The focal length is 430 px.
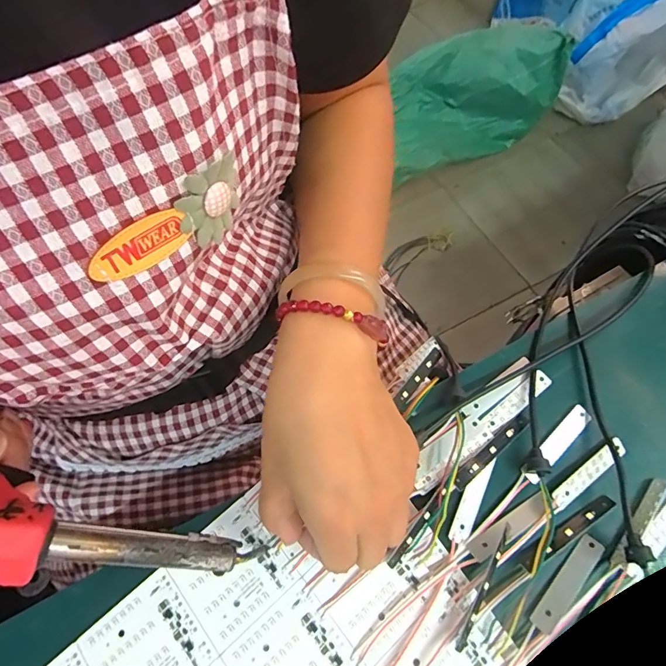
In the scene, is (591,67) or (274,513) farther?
(591,67)

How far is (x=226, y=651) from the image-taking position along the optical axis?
233 millimetres

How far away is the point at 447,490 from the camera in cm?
25.3

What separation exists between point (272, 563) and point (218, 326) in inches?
5.52

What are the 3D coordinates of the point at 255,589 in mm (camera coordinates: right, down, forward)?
(-44, 145, 245)

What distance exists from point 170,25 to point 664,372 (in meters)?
0.342

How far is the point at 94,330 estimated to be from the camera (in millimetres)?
183

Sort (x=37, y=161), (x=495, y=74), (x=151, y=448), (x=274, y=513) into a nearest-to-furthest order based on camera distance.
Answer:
(x=37, y=161) < (x=274, y=513) < (x=151, y=448) < (x=495, y=74)

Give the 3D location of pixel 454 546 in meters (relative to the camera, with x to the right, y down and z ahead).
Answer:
(0.070, 0.124, 0.250)

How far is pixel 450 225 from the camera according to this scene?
123.9 centimetres

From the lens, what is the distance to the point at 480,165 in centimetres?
129.6

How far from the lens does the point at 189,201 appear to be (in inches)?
6.81

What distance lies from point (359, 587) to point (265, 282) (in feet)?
0.602

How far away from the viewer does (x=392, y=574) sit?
245 millimetres

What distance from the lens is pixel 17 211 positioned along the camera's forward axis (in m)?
0.151

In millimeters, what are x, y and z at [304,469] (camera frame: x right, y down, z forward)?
(-13, 63, 201)

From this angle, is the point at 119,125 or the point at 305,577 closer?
the point at 119,125

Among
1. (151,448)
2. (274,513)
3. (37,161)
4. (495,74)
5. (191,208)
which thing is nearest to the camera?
(37,161)

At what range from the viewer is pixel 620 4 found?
1.113 meters

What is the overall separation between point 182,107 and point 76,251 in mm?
66

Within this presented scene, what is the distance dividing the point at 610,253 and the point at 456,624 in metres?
0.329

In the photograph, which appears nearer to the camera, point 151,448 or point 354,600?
point 354,600
